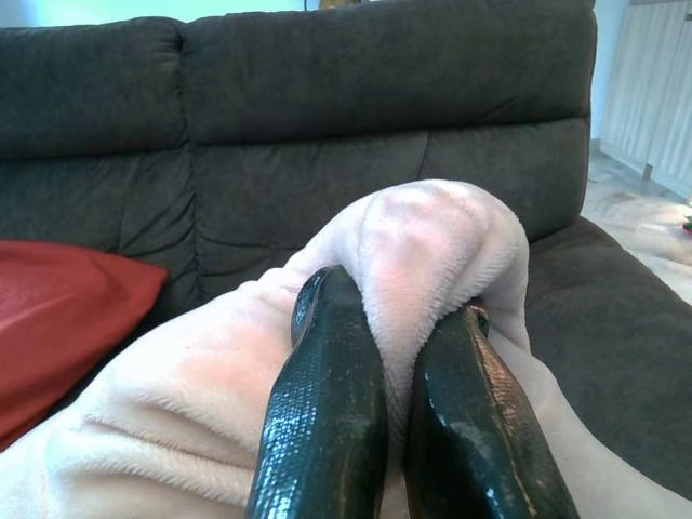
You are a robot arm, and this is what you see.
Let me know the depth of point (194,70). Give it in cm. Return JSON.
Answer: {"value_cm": 73.8}
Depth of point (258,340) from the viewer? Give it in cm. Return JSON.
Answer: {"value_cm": 9.4}
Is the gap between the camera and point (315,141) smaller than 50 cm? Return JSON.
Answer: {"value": false}
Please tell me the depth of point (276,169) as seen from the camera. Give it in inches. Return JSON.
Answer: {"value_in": 30.0}
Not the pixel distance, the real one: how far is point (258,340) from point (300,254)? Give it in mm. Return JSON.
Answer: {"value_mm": 33}
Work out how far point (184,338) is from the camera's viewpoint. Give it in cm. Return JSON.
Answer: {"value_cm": 9.4}
